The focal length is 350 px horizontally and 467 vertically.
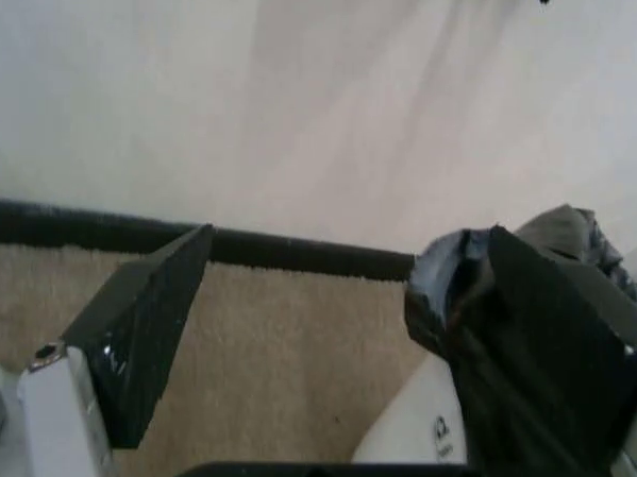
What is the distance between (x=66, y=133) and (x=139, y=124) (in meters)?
0.073

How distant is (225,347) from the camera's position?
46.2 centimetres

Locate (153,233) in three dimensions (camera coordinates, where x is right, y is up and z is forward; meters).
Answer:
(-0.224, 0.005, 0.469)

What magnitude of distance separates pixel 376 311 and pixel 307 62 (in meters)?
0.348

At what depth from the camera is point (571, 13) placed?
37.5cm

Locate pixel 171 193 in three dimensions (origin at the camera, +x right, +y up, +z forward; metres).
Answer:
(-0.183, 0.042, 0.429)

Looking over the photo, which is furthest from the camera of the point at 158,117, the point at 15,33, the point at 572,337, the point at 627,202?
the point at 627,202

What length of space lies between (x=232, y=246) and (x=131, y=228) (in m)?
0.136

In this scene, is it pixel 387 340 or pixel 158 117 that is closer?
pixel 158 117

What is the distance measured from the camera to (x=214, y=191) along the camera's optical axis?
1.441 feet

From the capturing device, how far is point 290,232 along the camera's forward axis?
52.0cm

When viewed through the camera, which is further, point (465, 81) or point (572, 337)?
point (465, 81)

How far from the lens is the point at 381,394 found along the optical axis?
0.511m

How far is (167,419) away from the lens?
39.5 centimetres

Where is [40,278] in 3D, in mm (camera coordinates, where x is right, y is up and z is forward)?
(-342, -37, 424)

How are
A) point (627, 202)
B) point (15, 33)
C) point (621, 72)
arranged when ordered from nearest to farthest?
point (15, 33) → point (621, 72) → point (627, 202)

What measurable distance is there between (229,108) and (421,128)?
0.778 feet

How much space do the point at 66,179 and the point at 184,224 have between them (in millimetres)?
136

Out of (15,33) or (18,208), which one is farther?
(18,208)

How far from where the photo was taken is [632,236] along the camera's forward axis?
71.3 cm

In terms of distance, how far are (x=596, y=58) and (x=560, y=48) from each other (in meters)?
0.061

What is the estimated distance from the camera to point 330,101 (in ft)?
1.262

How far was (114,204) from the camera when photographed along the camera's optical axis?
0.425m
